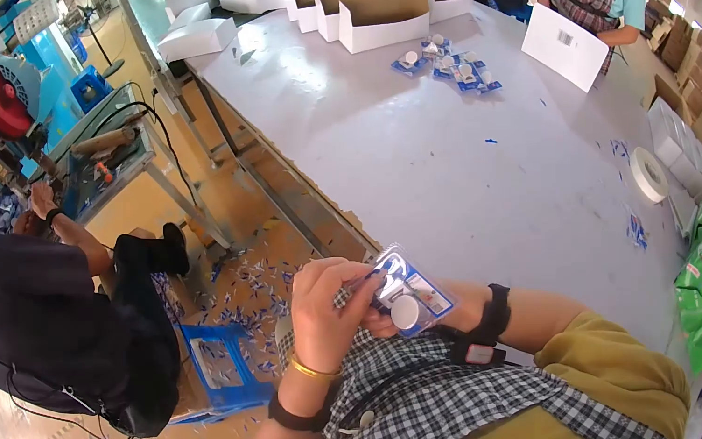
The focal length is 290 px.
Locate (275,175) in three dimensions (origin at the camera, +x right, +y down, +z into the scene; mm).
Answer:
(-372, -215, 1365)

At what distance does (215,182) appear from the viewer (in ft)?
4.765

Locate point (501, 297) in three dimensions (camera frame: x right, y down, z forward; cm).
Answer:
(18.4, 9.8, 30.7)

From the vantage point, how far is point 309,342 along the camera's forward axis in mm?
256

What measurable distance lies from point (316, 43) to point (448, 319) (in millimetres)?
855

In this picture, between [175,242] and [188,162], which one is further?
[188,162]

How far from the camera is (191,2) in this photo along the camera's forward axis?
0.945m

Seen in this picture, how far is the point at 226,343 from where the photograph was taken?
91.2 cm

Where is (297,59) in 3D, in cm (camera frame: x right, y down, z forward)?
(-15.8, -47.3, 74.3)

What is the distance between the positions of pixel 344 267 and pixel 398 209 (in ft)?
0.856

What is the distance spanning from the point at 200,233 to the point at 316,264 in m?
1.116

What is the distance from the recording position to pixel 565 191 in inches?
19.44

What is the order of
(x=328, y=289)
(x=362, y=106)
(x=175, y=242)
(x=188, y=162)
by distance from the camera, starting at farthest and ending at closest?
(x=188, y=162), (x=175, y=242), (x=362, y=106), (x=328, y=289)

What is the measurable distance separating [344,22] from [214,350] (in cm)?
134.8

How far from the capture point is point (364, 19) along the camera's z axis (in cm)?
65.1

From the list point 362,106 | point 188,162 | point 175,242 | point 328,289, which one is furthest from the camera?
point 188,162

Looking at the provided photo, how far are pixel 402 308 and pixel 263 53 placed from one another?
33.91 inches

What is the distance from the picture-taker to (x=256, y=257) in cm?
126.1

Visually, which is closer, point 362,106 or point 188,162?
point 362,106

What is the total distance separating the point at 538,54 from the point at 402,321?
981mm

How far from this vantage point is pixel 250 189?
1.393m

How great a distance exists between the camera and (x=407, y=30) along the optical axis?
0.711 metres
